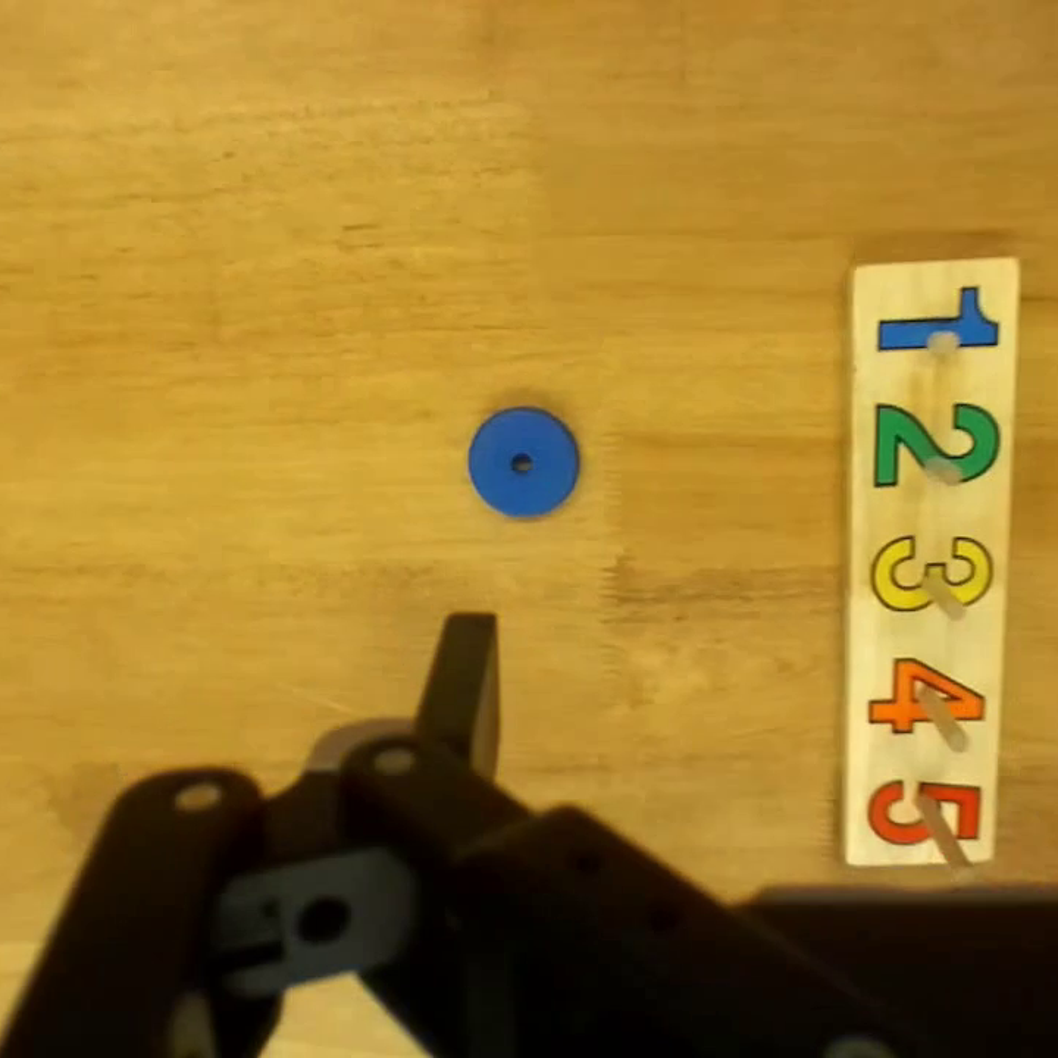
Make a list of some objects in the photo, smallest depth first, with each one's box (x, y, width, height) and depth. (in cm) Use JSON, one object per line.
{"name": "wooden number peg board", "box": [843, 259, 175, 607], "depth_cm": 35.6}
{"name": "blue ring", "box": [467, 407, 113, 112], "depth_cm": 37.9}

